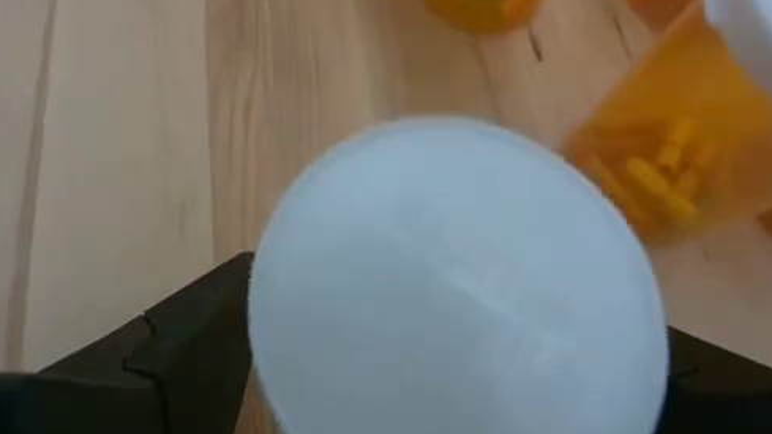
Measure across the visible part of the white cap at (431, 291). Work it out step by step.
Physical size ≈ 4.6 cm
Edge pixels: (250, 291), (657, 291)
Apparent size = 657 - 250 = 407 px
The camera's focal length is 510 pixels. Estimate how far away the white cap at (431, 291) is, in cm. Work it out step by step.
Depth = focal length · physical size / apparent size = 510 · 4.6 / 407 = 5.8 cm
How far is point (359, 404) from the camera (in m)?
0.05
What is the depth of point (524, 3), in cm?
14.1
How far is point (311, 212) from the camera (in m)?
0.06
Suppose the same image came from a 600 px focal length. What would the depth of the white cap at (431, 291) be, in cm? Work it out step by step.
Depth = focal length · physical size / apparent size = 600 · 4.6 / 407 = 6.8 cm
